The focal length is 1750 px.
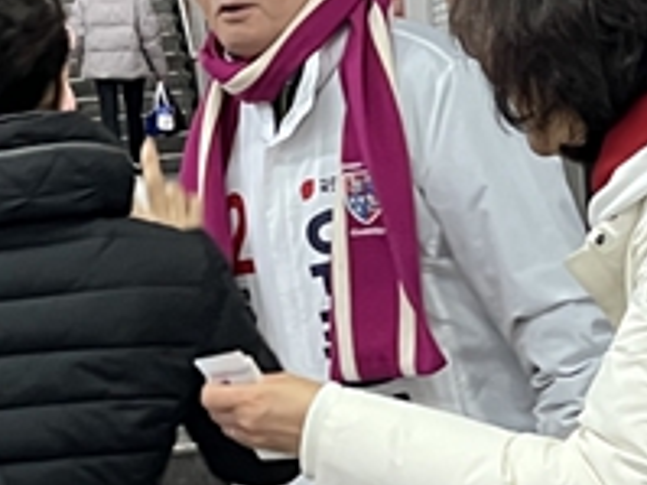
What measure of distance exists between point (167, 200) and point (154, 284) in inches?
4.5

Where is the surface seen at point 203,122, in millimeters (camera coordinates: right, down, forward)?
(-157, -157, 2300)

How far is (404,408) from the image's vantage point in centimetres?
147

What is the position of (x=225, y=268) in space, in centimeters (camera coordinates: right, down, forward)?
(-10, 3, 187)

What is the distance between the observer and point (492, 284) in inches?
81.0

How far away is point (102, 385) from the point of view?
5.78ft

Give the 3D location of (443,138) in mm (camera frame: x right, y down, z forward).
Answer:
(139, -122, 2104)

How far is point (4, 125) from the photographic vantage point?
5.74 ft

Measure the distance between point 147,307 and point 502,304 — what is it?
1.54 ft

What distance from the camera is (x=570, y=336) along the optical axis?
201cm

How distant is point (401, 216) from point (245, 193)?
0.27 meters

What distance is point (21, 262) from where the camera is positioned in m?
1.75

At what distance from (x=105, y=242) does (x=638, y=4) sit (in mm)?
605

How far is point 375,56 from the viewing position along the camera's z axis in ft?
6.96

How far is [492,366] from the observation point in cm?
213

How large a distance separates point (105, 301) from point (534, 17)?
55 cm

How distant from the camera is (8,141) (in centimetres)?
175

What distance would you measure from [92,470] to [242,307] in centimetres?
24
